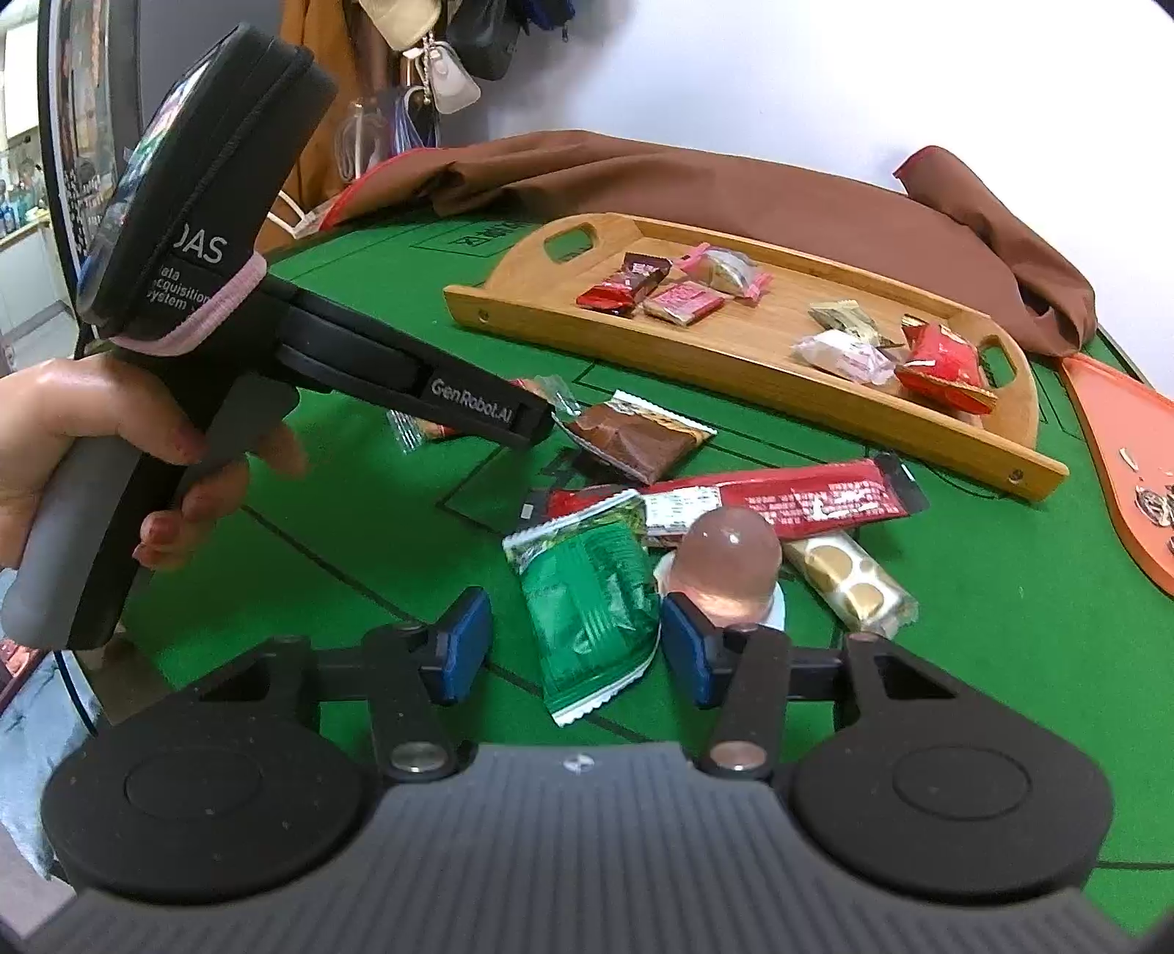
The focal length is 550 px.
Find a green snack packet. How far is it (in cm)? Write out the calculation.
Pixel: (588, 584)
Opposite edges: (533, 624), (657, 591)
Span in pixels = √((657 − 533)² + (624 − 591)²) = 128 px
Physical span ≈ 3.5 cm
Depth = focal length × physical span ÷ span in pixels = 550 × 3.5 ÷ 128 = 15.0 cm
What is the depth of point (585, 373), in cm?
29.8
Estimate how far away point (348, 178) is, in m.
0.866
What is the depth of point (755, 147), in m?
0.860
